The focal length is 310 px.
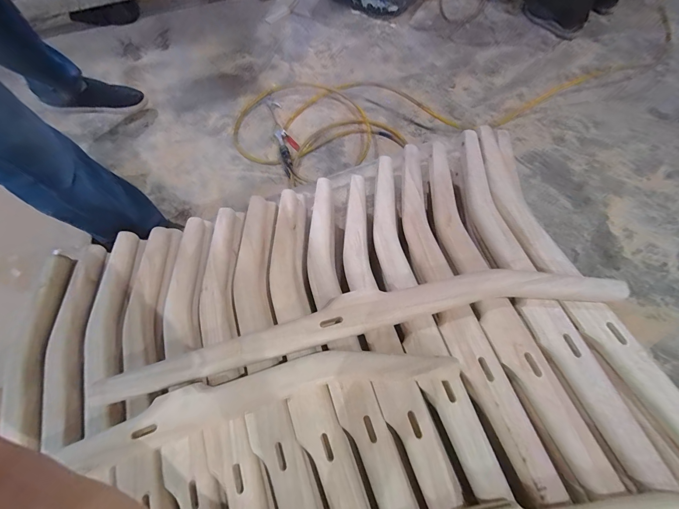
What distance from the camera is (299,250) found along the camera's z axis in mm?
554

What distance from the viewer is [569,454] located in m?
0.40

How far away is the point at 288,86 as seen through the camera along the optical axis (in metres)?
1.06

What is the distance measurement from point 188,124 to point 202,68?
276 mm

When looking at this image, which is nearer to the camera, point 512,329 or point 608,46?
point 512,329

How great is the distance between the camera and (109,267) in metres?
0.55

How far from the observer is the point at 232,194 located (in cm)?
92.0

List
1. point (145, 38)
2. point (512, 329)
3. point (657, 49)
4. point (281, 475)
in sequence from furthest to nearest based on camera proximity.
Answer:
point (145, 38) > point (657, 49) > point (512, 329) > point (281, 475)

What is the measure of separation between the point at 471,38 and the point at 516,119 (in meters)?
0.42

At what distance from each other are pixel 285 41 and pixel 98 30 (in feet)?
2.46

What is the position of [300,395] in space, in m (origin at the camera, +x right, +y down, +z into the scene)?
(-0.056, 0.203, 0.438)

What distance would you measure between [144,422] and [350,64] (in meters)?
1.18

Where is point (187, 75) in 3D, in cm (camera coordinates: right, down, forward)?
(-55.5, -65.4, 111.7)

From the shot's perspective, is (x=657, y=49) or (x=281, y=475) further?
(x=657, y=49)

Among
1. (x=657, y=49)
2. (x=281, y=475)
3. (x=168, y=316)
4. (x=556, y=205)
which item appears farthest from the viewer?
(x=657, y=49)

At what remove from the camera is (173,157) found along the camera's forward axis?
0.97 meters

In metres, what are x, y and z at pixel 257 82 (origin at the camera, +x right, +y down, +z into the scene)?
(-0.288, -0.608, 1.080)

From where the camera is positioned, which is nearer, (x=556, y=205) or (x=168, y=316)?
(x=168, y=316)

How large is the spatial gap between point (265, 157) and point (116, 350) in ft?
2.15

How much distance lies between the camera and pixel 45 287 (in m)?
0.54

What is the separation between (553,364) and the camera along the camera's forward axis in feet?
1.44

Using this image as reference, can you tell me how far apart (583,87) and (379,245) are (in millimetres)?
1028

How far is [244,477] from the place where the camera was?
408mm
